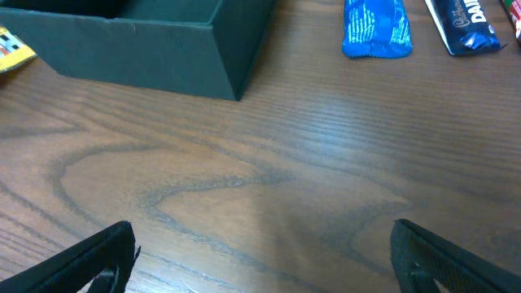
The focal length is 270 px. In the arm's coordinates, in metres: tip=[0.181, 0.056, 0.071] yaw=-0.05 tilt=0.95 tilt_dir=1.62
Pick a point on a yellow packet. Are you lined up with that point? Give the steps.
Yellow packet: at (17, 53)
Where the gripper would land if lowered straight down: (276, 265)
Offset right in the image ≈ -0.284 m
Offset up in the image ≈ 0.218 m
Image right, in the arm's axes = (cos(yaw), sin(yaw)) = (cos(-0.05), sin(-0.05)) = (0.999, -0.050)
Image up, in the arm's axes = (-sin(yaw), cos(yaw)) = (0.050, 0.999)
Move = offset right * image right + offset up * image up = -0.284 * (0.999, -0.050) + 0.218 * (0.050, 0.999) = (-0.273, 0.232) m
Target = tip + move = (0.181, 0.056) + (-0.273, 0.232) = (-0.092, 0.288) m
Distance to move = sqrt((-0.273)^2 + 0.232^2) = 0.358 m
Lined up (within 0.02 m)? 0.358 >= 0.02, so no
